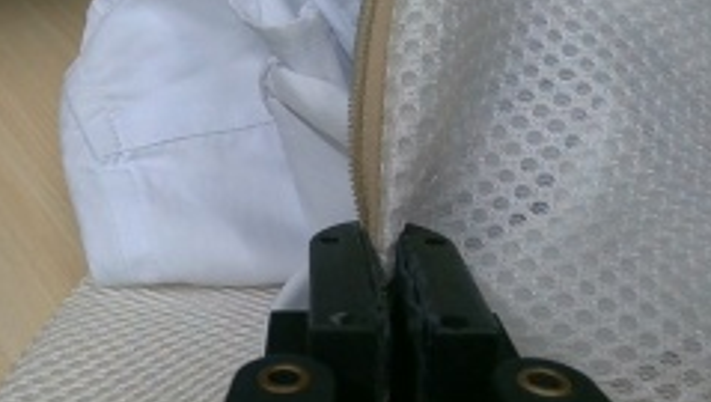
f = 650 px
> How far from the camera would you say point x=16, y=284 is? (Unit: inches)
7.6 inches
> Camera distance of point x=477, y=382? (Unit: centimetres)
7.5 centimetres
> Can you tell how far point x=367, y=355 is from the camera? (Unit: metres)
0.076 metres
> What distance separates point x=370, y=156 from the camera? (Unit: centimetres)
10.6 centimetres
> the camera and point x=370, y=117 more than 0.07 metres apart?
Yes
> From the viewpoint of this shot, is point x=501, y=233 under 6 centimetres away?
No
